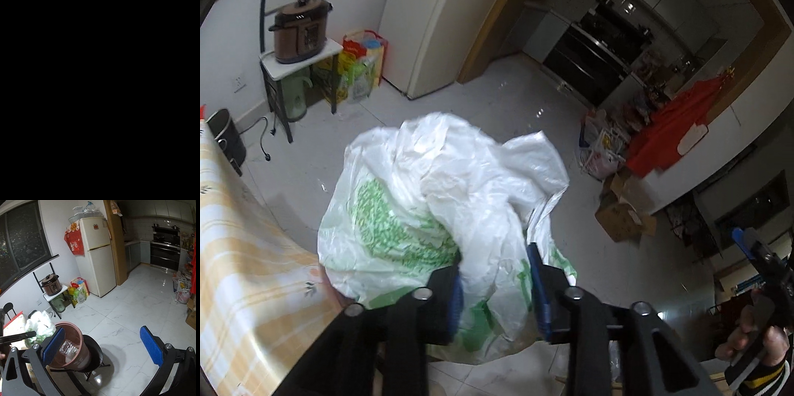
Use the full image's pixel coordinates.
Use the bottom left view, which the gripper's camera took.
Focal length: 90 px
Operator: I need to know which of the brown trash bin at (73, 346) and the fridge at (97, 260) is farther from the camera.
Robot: the fridge
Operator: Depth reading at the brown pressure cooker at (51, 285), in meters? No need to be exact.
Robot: 1.2 meters
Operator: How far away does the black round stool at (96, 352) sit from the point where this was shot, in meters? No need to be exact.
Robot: 0.6 meters
